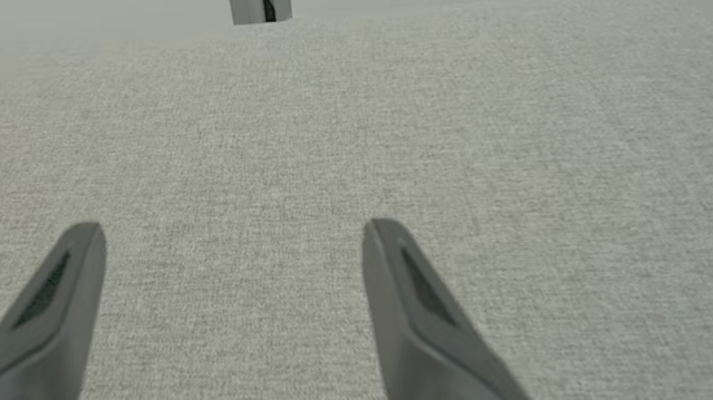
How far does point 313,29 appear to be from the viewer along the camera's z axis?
1.261 ft

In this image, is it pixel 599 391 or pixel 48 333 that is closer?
pixel 48 333

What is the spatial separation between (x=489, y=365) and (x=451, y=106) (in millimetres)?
218

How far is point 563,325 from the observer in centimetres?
20.0

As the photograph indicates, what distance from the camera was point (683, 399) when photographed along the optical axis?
18.4 centimetres

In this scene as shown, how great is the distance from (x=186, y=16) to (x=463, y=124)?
1.557 feet

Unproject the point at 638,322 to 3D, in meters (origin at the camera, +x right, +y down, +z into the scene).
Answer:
(0.078, 0.035, 0.202)

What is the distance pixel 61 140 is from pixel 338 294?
0.537ft

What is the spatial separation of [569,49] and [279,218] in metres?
0.183

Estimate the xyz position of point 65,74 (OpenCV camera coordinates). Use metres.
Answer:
(-0.169, -0.074, 0.349)

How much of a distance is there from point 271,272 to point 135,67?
19.5cm

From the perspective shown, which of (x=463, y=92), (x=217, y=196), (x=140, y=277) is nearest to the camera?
(x=140, y=277)

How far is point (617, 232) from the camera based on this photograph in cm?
23.0

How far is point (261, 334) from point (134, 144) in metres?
0.126

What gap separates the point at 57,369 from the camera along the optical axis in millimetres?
78

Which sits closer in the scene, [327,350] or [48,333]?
[48,333]

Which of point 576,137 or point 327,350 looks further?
point 576,137

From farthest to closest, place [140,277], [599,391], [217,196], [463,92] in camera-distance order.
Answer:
[463,92]
[217,196]
[140,277]
[599,391]

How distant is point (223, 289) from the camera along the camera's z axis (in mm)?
207

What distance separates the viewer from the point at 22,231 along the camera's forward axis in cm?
23.0

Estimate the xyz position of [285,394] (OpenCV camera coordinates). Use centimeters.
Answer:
(-2.0, 5.4, 17.9)

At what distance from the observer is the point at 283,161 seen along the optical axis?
26.1 cm

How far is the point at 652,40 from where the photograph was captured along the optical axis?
34.2 centimetres
